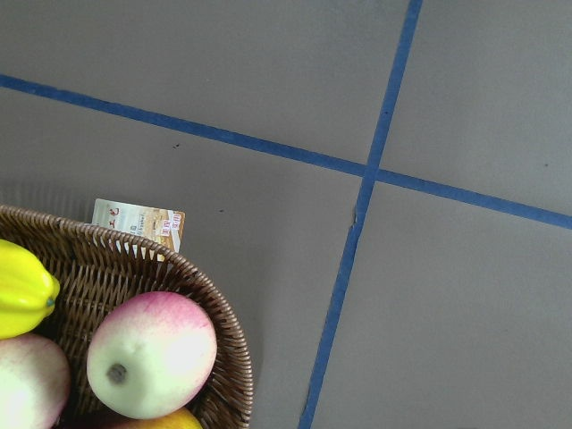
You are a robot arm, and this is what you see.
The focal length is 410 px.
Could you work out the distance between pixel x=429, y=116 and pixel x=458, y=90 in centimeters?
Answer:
Around 3.1 cm, point to point.
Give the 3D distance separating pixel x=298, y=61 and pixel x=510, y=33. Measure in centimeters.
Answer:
Close to 17.3 cm.
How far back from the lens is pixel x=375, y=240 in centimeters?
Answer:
It's about 33.6 cm away.
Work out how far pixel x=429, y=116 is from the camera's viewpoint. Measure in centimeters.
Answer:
It's 33.4 cm away.
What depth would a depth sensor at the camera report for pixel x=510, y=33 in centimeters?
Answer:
Around 33.2 cm.
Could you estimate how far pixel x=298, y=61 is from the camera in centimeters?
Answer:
The depth is 33.8 cm.
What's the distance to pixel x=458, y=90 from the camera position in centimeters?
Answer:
It's about 33.3 cm away.
